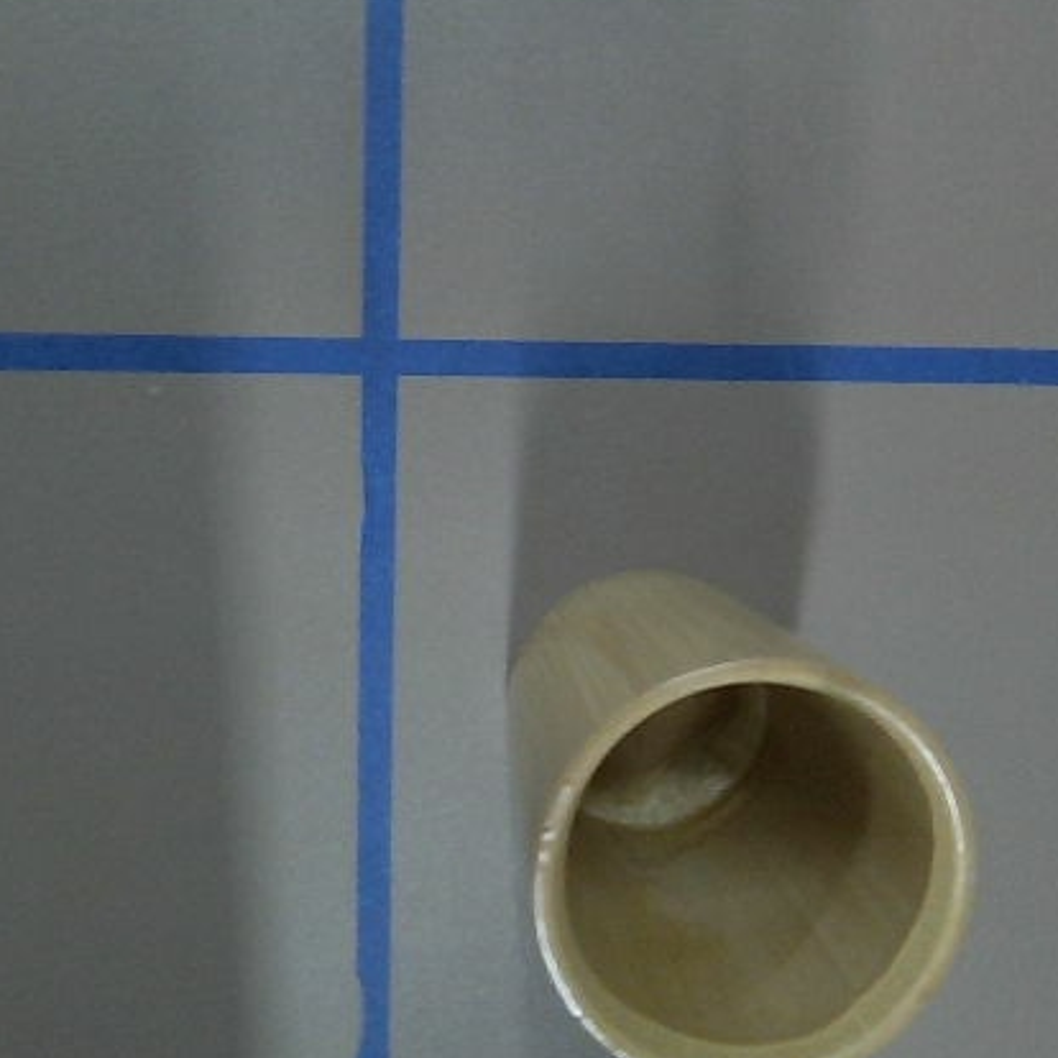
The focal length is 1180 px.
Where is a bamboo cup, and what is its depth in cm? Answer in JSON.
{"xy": [747, 875], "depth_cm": 29.4}
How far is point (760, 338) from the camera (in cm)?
33.2
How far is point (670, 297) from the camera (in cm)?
32.9
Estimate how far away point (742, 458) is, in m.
0.34
